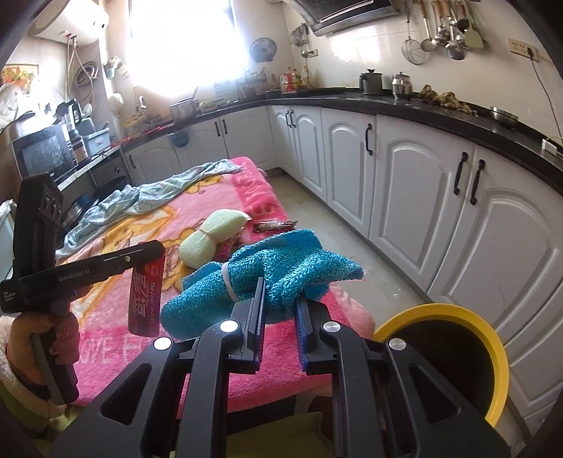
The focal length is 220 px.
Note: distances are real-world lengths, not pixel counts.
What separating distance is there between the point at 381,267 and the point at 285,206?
32.16 inches

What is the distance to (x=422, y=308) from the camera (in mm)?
267

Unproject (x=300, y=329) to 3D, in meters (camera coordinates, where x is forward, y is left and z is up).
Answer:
(0.081, -0.008, -0.039)

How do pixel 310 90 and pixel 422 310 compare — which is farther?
pixel 310 90

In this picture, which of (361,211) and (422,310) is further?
(361,211)

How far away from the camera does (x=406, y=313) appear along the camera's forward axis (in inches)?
10.58

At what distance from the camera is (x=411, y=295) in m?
0.80

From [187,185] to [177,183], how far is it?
46mm

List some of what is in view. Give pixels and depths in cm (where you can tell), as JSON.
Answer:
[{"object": "yellow-rimmed bin", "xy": [492, 352]}, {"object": "light blue-green cloth", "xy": [147, 197], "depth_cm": 58.7}]

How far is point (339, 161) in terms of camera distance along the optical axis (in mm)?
1002

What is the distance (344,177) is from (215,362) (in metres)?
1.06

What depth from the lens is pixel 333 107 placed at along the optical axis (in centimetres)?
83.8

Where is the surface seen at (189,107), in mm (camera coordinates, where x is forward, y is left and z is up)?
(1428, 726, 1005)

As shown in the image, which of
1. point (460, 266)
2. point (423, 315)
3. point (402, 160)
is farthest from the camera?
point (402, 160)

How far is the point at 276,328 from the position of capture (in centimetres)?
24.1

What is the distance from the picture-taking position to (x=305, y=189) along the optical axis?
1.69 metres

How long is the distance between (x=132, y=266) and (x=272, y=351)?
0.17 meters

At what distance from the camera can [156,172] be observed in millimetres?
1533
